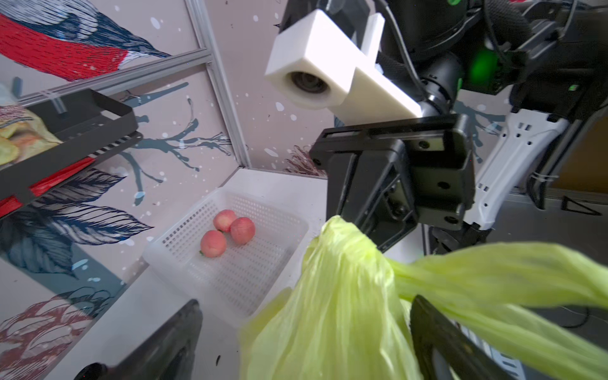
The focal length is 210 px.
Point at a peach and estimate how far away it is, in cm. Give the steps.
Pixel: (214, 243)
Edge pixels: (200, 243), (226, 243)
Span in pixels = 226 - 200 = 26 px
True span ~ 6.5 cm
Distance = focal length * true span / span in pixels = 210 * 6.5 / 26 = 52.5 cm
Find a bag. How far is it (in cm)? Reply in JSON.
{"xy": [343, 304], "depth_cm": 8.8}
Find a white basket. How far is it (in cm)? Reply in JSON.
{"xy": [229, 281], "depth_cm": 52.8}
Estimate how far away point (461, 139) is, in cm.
11.1
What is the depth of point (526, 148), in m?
0.33
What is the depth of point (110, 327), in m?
0.48
